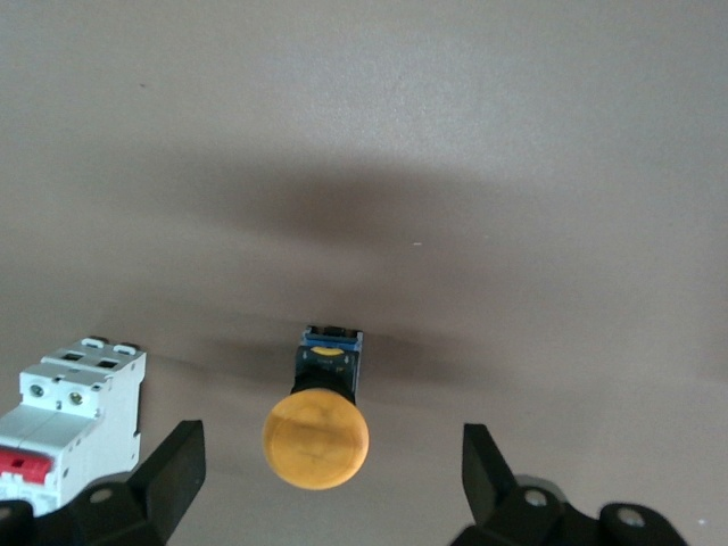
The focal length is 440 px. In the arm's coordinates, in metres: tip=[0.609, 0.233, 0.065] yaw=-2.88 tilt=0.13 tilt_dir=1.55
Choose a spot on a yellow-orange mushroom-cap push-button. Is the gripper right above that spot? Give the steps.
Yellow-orange mushroom-cap push-button: at (314, 431)
Spot straight below the gripper: (337, 434)
Offset right in the image ≈ -0.007 m
Offset up in the image ≈ 0.006 m
Image right, in the arm's axes = (cos(yaw), sin(yaw)) = (cos(-2.88), sin(-2.88)) = (-0.966, -0.259)
Image up, in the arm's axes = (-sin(yaw), cos(yaw)) = (0.259, -0.966)
Move = offset right × image right + offset up × image up = -0.007 × (-0.966, -0.259) + 0.006 × (0.259, -0.966) = (0.008, -0.004) m
Goal = tip + move = (0.609, 0.233) + (0.008, -0.004) = (0.617, 0.229) m
Distance to move = √(0.008² + (-0.004)²) = 0.009 m
Lined up (within 0.02 m)? 0.009 < 0.02, so yes
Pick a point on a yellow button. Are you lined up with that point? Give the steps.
Yellow button: at (324, 352)
Spot straight below the gripper: (337, 434)
Offset right in the image ≈ -0.008 m
Offset up in the image ≈ 0.018 m
Image right, in the arm's axes = (cos(yaw), sin(yaw)) = (cos(-2.88), sin(-2.88)) = (-0.966, -0.259)
Image up, in the arm's axes = (-sin(yaw), cos(yaw)) = (0.259, -0.966)
Move = offset right × image right + offset up × image up = -0.008 × (-0.966, -0.259) + 0.018 × (0.259, -0.966) = (0.012, -0.015) m
Goal = tip + move = (0.609, 0.233) + (0.012, -0.015) = (0.621, 0.218) m
Distance to move = √(0.012² + (-0.015)²) = 0.019 m
Lined up (within 0.02 m)? 0.019 < 0.02, so yes
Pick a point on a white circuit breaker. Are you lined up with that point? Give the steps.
White circuit breaker: at (72, 435)
Spot straight below the gripper: (337, 434)
Offset right in the image ≈ -0.116 m
Offset up in the image ≈ -0.013 m
Image right, in the arm's axes = (cos(yaw), sin(yaw)) = (cos(-2.88), sin(-2.88)) = (-0.966, -0.259)
Image up, in the arm's axes = (-sin(yaw), cos(yaw)) = (0.259, -0.966)
Move = offset right × image right + offset up × image up = -0.116 × (-0.966, -0.259) + (-0.013) × (0.259, -0.966) = (0.109, 0.043) m
Goal = tip + move = (0.609, 0.233) + (0.109, 0.043) = (0.718, 0.276) m
Distance to move = √(0.109² + 0.043²) = 0.117 m
Lined up (within 0.02 m)? 0.117 ≥ 0.02, so no
